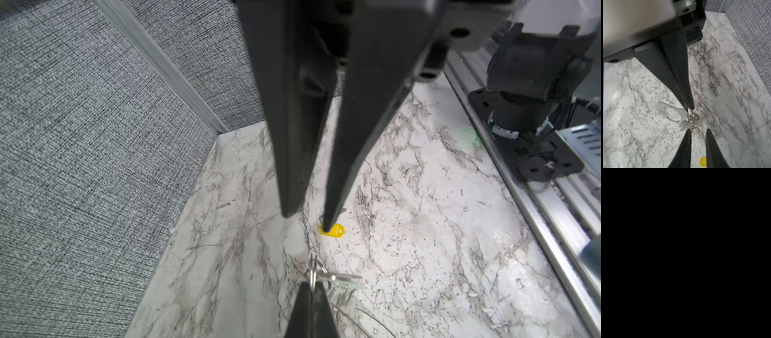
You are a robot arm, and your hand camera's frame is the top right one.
TCP centering move for the yellow tag near 703,161: Right 0.016 meters and down 0.267 meters
the yellow tag near 703,161 ahead of fingertips along the gripper's axis: 0.099 meters
